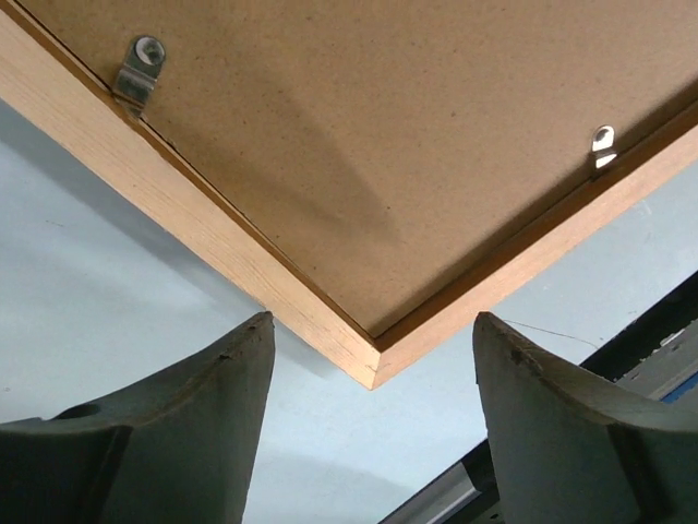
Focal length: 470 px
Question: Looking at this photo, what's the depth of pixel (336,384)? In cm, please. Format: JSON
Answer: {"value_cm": 21.0}

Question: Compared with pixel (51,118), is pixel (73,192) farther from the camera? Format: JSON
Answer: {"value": true}

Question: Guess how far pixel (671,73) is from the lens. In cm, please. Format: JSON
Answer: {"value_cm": 15.2}

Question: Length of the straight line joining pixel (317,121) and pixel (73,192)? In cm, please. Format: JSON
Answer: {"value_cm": 7.2}

